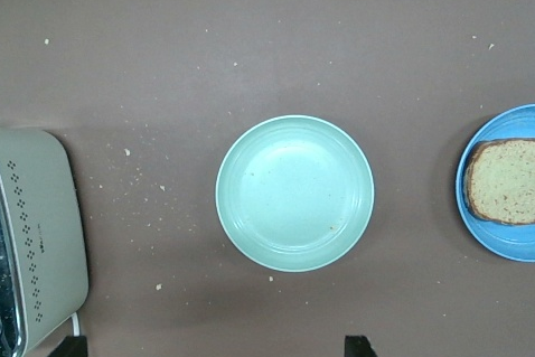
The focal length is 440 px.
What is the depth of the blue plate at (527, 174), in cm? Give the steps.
Physical size ≈ 19.7 cm
Edges: (527, 105), (527, 261)
Size in the image = 261 − 105 = 156 px
Depth = focal length × physical size ÷ size in the image = 440 × 19.7 ÷ 156 = 55.6 cm
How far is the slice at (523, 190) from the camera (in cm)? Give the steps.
Physical size ≈ 10.8 cm
Edges: (522, 224), (525, 138)
Size in the image = √((525 − 522)² + (224 − 138)²) = 86 px
Depth = focal length × physical size ÷ size in the image = 440 × 10.8 ÷ 86 = 55.3 cm
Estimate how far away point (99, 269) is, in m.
0.588
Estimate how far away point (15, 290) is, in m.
0.410
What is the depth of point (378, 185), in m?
0.567
